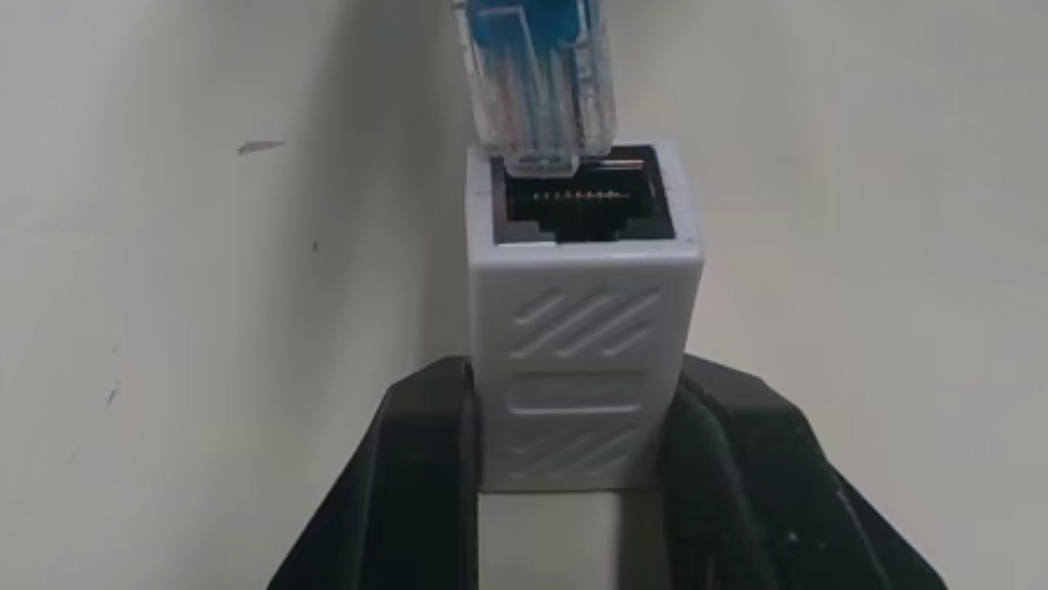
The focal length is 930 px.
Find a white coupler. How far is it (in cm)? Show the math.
Location: (579, 324)
Opposite edges: (473, 322), (691, 312)
Size in pixels = √((691 − 473)² + (322 − 312)²) = 218 px
Physical size ≈ 1.9 cm
Depth = focal length × physical size / size in pixels = 930 × 1.9 / 218 = 8.1 cm
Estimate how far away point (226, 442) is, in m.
0.103
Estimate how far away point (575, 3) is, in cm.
7.5
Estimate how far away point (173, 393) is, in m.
0.107
